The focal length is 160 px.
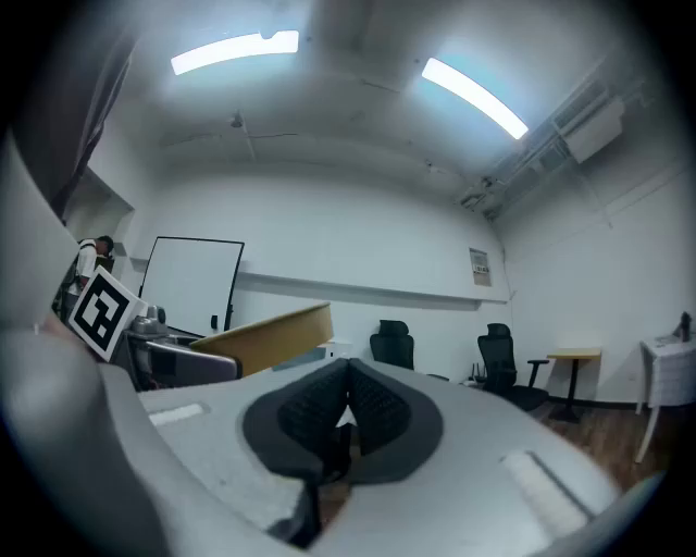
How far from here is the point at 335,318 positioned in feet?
5.42

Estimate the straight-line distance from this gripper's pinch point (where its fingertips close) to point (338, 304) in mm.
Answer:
1605

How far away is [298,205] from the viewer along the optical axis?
5.703 feet

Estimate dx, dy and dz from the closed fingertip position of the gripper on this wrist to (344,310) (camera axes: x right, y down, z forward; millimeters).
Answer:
(-40, 279, 1581)

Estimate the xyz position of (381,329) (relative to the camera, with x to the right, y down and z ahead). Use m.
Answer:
(0.325, 0.506, 1.590)

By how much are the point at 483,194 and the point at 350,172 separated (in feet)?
6.71

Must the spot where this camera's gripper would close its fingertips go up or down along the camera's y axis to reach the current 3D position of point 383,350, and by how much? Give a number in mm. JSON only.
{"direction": "down", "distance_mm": 653}

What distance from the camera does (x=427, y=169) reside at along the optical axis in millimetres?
1735

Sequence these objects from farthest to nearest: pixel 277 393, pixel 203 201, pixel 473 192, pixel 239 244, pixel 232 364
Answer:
pixel 473 192 → pixel 203 201 → pixel 239 244 → pixel 232 364 → pixel 277 393

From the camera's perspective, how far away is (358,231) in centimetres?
179.4

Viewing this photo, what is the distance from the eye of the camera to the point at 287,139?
156.9cm

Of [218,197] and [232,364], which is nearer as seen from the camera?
[232,364]

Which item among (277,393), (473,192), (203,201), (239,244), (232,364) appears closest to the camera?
(277,393)

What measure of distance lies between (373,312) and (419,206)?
1600mm

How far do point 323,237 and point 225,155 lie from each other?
193.1cm

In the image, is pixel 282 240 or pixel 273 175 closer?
pixel 282 240

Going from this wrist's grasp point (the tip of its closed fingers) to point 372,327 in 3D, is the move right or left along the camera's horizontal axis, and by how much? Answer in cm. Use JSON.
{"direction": "right", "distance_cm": 26.0}

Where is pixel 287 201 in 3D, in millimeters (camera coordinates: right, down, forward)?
(-702, -886, 1725)

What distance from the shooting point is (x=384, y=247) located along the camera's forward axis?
1.81 m

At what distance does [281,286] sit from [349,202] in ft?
4.09

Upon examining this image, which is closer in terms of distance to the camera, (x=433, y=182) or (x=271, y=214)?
(x=271, y=214)

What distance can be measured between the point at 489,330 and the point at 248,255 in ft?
8.64

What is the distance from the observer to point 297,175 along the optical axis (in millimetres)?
1841

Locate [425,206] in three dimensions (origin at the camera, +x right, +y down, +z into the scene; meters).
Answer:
(1.104, -1.041, 2.116)

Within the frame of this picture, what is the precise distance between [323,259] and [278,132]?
1.59 metres

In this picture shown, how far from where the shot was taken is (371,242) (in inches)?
70.53

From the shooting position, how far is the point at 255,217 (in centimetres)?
160.9
